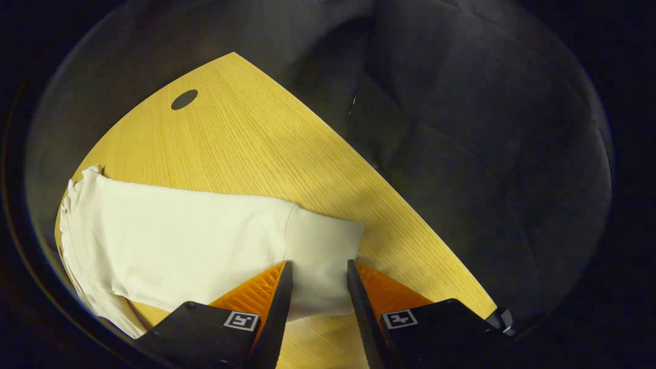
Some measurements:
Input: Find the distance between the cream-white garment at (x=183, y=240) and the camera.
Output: The depth at the cream-white garment at (x=183, y=240) is 5.5 in.
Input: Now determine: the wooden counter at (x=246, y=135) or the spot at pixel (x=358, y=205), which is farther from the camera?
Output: Out of the wooden counter at (x=246, y=135) and the spot at pixel (x=358, y=205), the one further from the camera is the wooden counter at (x=246, y=135).
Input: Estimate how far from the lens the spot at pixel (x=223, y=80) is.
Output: The spot at pixel (x=223, y=80) lies at roughly 10.0 in from the camera.
